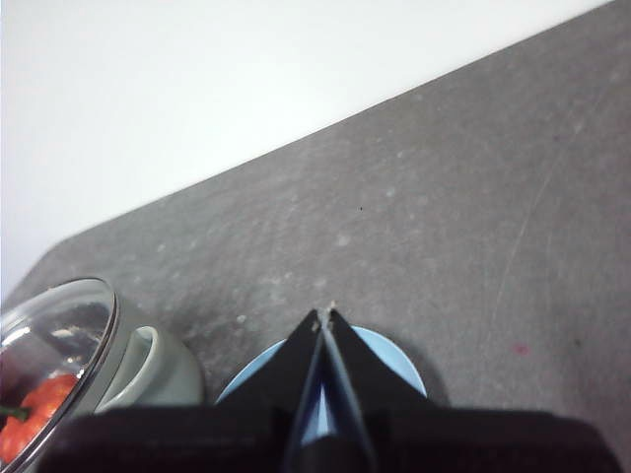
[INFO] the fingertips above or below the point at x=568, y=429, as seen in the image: above
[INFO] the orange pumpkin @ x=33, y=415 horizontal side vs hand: left
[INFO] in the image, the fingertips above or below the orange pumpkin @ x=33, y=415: above
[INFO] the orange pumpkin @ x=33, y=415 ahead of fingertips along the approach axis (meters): 0.170
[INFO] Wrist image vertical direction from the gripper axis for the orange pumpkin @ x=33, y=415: down
